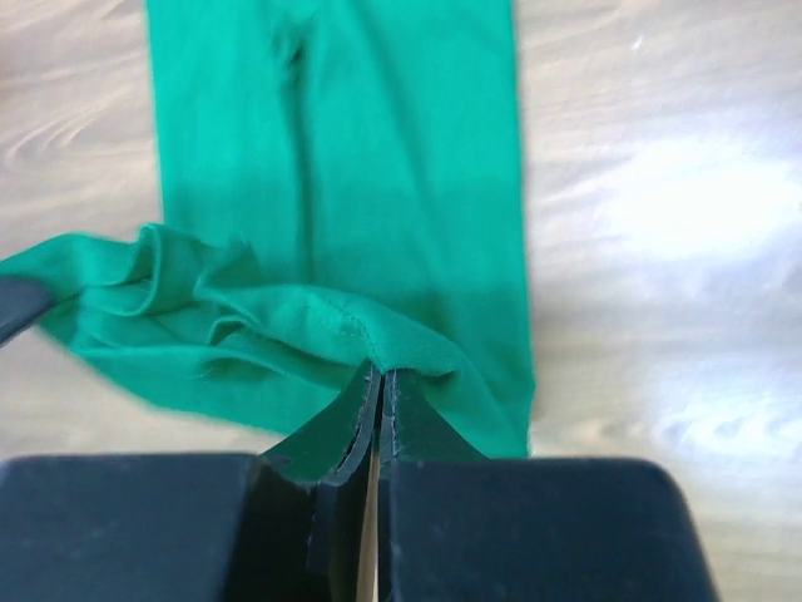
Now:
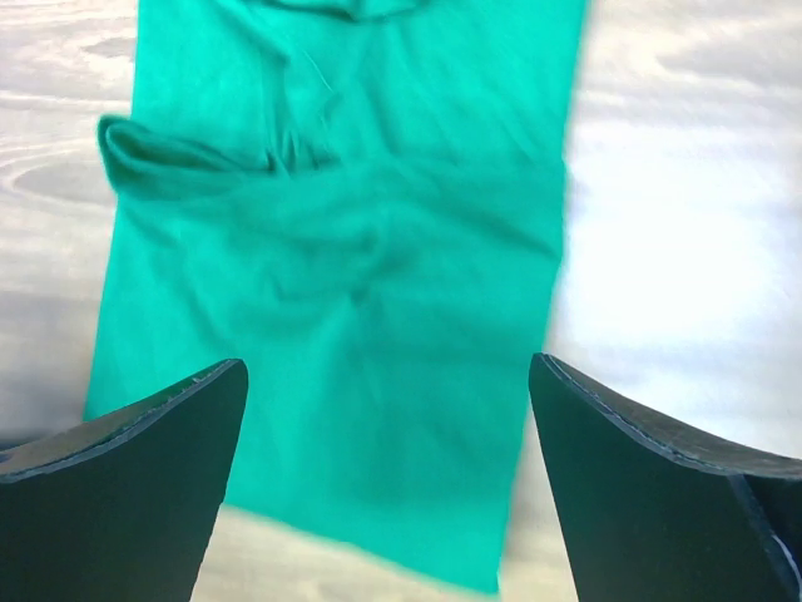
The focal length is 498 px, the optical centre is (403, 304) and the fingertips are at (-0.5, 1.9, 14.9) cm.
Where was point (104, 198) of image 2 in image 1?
[139, 134]
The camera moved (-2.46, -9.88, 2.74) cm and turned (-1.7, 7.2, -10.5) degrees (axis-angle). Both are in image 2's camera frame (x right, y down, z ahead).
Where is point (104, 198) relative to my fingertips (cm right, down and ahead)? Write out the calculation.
Same point in image 1: (139, 134)
Lens distortion: small
Corrected for the turn = (139, 134) rotated by (1.7, -7.2, 10.5) degrees = (90, 48)
Disparity in y = 48 − 198 = -150 px
Pixels from centre = 48 − 304 = -256 px
Depth = (focal length × move down − pixels from centre × move ahead) ÷ disparity = (498 × (-9.88) − (-256) × 2.74) ÷ (-150) = (-4920.24 − (-701.44)) ÷ (-150) = -4218.8 ÷ (-150) = 28.1 cm
Right of the camera ≈ -17.1 cm
Down from the camera ≈ -6.1 cm
From the fingertips = (right, down, depth) − fingertips = (-17.1, -6.1, 28.1) − (-0.5, 1.9, 14.9) = (-16.6, -8.0, 13.2) cm
Between the fingers? no
